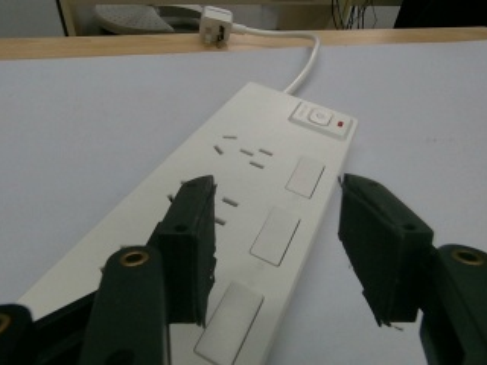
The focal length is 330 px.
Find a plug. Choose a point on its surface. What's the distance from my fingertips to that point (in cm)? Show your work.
Where the fingertips would meet: at (272, 204), depth ~ 11.4 cm
Plug: at (215, 26), depth ~ 37.1 cm
Ahead = object depth - fingertip depth = 37.1 - 11.4 = 25.7 cm
Right of the fingertips ~ -4.2 cm
Down from the fingertips ~ -18.4 cm
Total distance = sqrt(ahead**2 + right**2 + down**2) = sqrt(25.7**2 + (-4.2)**2 + (-18.4)**2) = 31.9 cm
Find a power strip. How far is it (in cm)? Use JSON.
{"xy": [271, 145], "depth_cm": 19.5}
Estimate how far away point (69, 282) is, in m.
0.12
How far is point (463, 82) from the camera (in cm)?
35.1
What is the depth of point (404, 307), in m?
0.07
